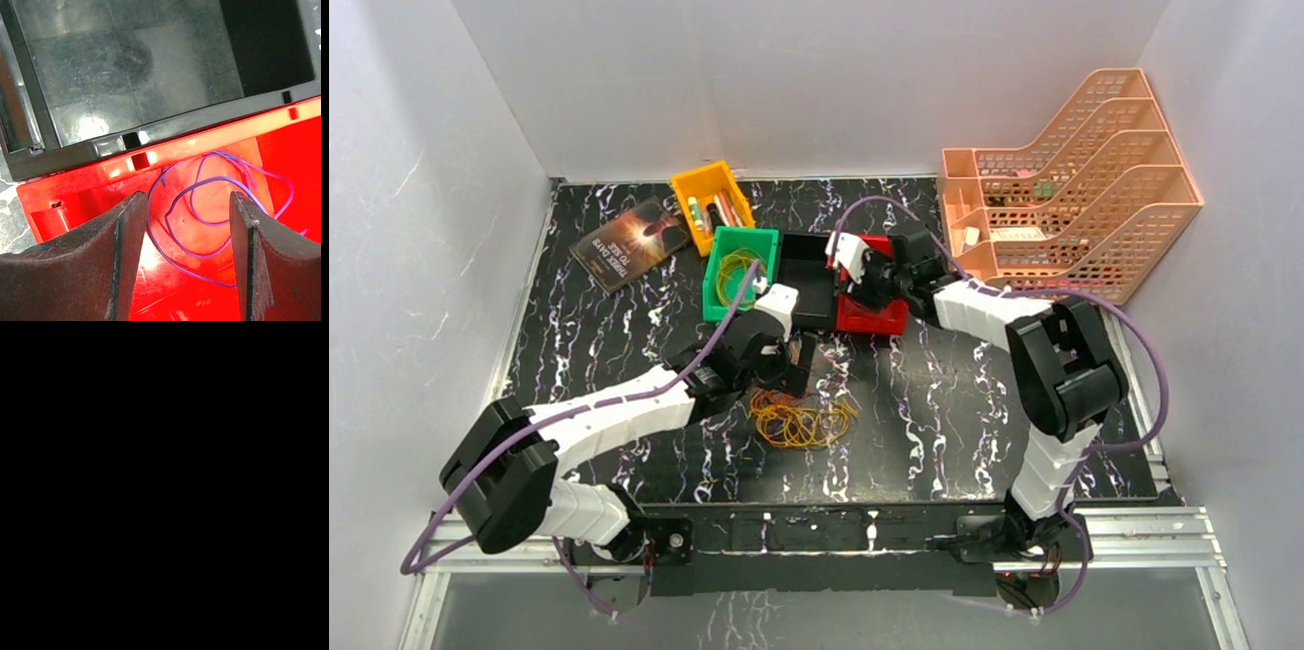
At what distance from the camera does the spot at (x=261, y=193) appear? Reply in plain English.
The camera is 23.2 centimetres from the spot at (x=261, y=193).

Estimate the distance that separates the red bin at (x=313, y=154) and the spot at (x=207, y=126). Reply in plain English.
They're about 8.8 centimetres apart.

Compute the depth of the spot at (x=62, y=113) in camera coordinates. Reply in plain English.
It's roughly 19.6 centimetres from the lens.

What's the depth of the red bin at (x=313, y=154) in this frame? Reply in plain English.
Looks like 18.0 centimetres.

